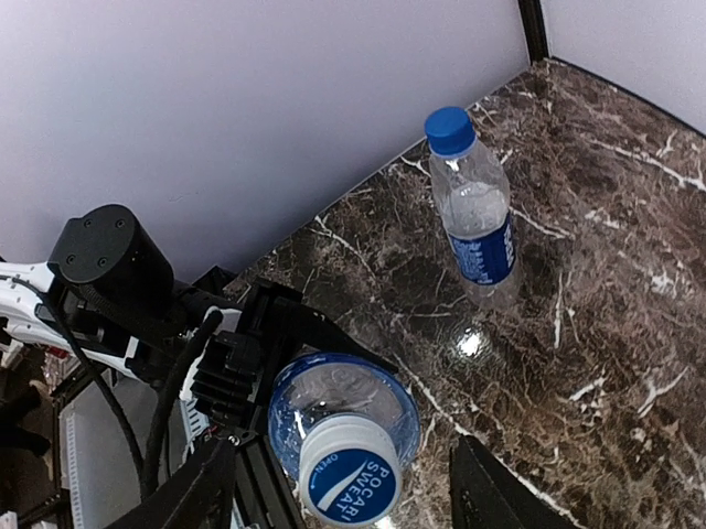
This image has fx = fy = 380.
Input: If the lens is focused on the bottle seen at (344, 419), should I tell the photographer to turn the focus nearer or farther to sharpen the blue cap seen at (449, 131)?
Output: farther
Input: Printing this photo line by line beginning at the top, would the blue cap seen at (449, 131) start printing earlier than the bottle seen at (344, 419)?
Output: yes
